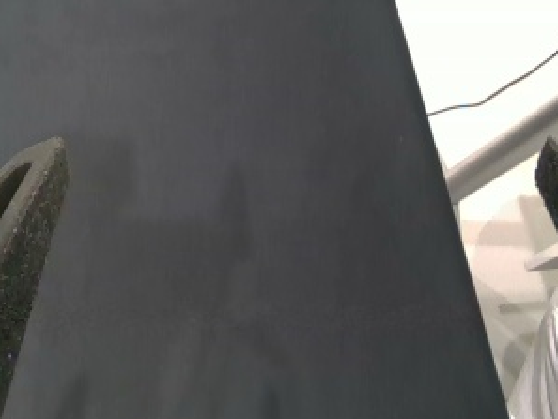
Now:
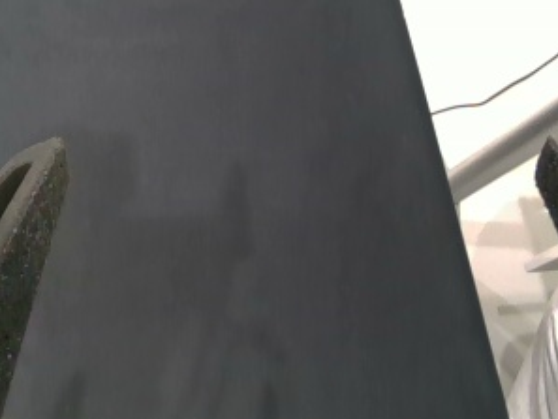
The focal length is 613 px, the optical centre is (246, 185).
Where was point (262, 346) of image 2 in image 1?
[262, 350]
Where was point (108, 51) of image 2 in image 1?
[106, 58]
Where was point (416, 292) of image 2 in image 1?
[415, 293]
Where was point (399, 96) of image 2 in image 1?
[396, 99]
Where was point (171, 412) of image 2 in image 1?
[174, 416]
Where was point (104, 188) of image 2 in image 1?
[104, 195]
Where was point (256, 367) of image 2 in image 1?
[257, 370]
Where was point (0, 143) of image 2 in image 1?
[0, 152]
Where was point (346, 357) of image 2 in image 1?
[347, 360]
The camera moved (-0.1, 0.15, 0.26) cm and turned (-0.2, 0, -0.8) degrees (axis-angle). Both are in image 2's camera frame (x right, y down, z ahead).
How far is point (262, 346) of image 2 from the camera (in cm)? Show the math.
Same point in image 1: (262, 350)
Lens distortion: small
Corrected for the turn = (262, 350) rotated by (0.2, 0, 0.8) degrees = (260, 348)
Parallax in x = 260 - 262 = -2 px, too small to triangulate
Depth by eye ≈ 36.0 cm
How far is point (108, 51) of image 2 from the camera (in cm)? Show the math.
Same point in image 1: (106, 58)
Lens distortion: small
Corrected for the turn = (106, 58) rotated by (0.2, 0, 0.8) degrees = (108, 54)
Parallax in y = 54 - 51 = 3 px, too small to triangulate
Depth by eye ≈ 40.0 cm
